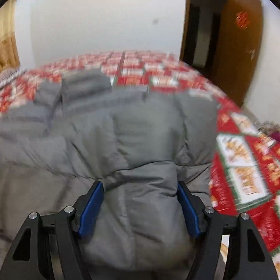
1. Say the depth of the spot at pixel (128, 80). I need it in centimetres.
38.1 centimetres.
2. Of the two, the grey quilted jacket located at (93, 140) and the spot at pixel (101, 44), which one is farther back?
The spot at pixel (101, 44).
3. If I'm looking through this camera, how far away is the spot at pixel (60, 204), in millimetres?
103 millimetres.
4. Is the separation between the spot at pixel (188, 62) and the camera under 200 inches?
Yes.
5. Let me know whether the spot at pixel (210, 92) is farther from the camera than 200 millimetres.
Yes.
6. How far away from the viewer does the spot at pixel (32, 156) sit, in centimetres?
13.6 centimetres.
